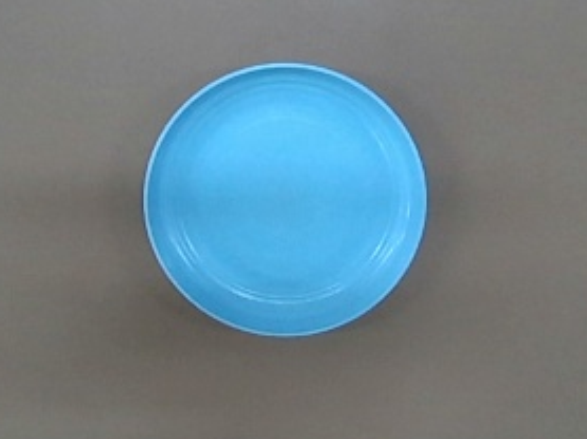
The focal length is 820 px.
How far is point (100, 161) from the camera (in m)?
0.591
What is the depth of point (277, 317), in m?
0.599
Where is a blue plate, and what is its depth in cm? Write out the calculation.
Pixel: (286, 176)
Edge pixels: (144, 199), (425, 199)
Size in pixels = 425 - 144 = 281 px
Real size: about 19.7 cm
Depth = focal length * real size / size in pixels = 820 * 19.7 / 281 = 57.5 cm
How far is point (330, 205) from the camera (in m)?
0.594
